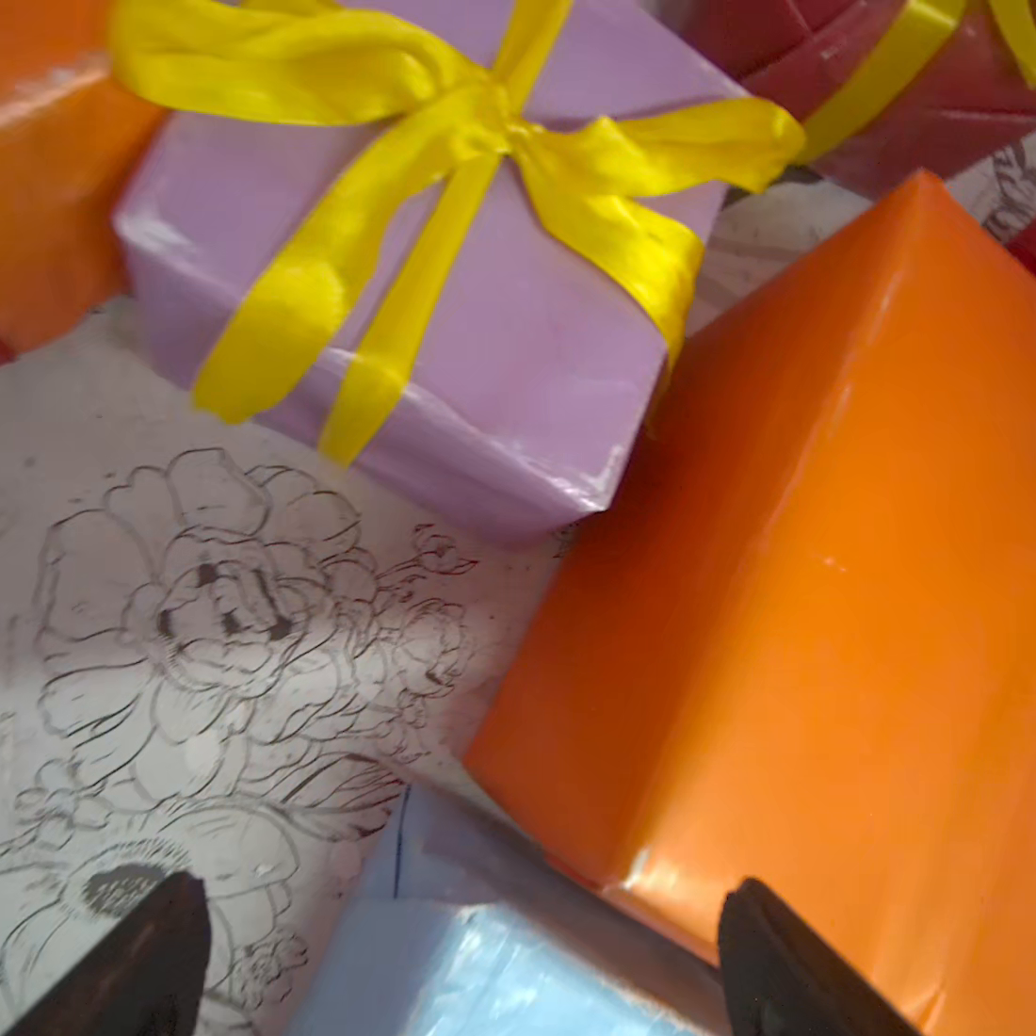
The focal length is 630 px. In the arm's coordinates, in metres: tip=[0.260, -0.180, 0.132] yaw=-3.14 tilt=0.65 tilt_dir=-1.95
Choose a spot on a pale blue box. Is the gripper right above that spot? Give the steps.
Pale blue box: at (505, 1016)
Spot straight below the gripper: (366, 761)
Error right in the image: about 0.023 m
Error up in the image: about -0.041 m
Image right, in the arm's axes = (cos(yaw), sin(yaw)) = (cos(-3.14), sin(-3.14)) = (-1.000, -0.002)
Image up, in the arm's axes = (-sin(yaw), cos(yaw)) = (0.002, -1.000)
Move = error right * image right + error up * image up = 0.023 * (-1.000, -0.002) + (-0.041) * (0.002, -1.000) = (-0.023, 0.041) m
Target = tip + move = (0.260, -0.180) + (-0.023, 0.041) = (0.237, -0.139) m
Length of the move = sqrt((-0.023)^2 + 0.041^2) = 0.047 m
Lined up (within 0.02 m)? 0.047 >= 0.02, so no
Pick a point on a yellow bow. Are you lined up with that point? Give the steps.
Yellow bow: at (472, 118)
Spot straight below the gripper: (366, 761)
Error right in the image: about 0.011 m
Error up in the image: about 0.150 m
Image right, in the arm's axes = (cos(yaw), sin(yaw)) = (cos(-3.14), sin(-3.14)) = (-1.000, -0.002)
Image up, in the arm's axes = (-sin(yaw), cos(yaw)) = (0.002, -1.000)
Move = error right * image right + error up * image up = 0.011 * (-1.000, -0.002) + 0.150 * (0.002, -1.000) = (-0.011, -0.150) m
Target = tip + move = (0.260, -0.180) + (-0.011, -0.150) = (0.249, -0.330) m
Length of the move = sqrt((-0.011)^2 + (-0.150)^2) = 0.150 m
Lined up (within 0.02 m)? 0.150 >= 0.02, so no
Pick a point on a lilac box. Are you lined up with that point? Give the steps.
Lilac box: at (522, 325)
Spot straight below the gripper: (366, 761)
Error right in the image: about 0.027 m
Error up in the image: about 0.111 m
Image right, in the arm's axes = (cos(yaw), sin(yaw)) = (cos(-3.14), sin(-3.14)) = (-1.000, -0.002)
Image up, in the arm's axes = (-sin(yaw), cos(yaw)) = (0.002, -1.000)
Move = error right * image right + error up * image up = 0.027 * (-1.000, -0.002) + 0.111 * (0.002, -1.000) = (-0.027, -0.111) m
Target = tip + move = (0.260, -0.180) + (-0.027, -0.111) = (0.233, -0.291) m
Length of the move = sqrt((-0.027)^2 + (-0.111)^2) = 0.114 m
Lined up (within 0.02 m)? 0.114 >= 0.02, so no
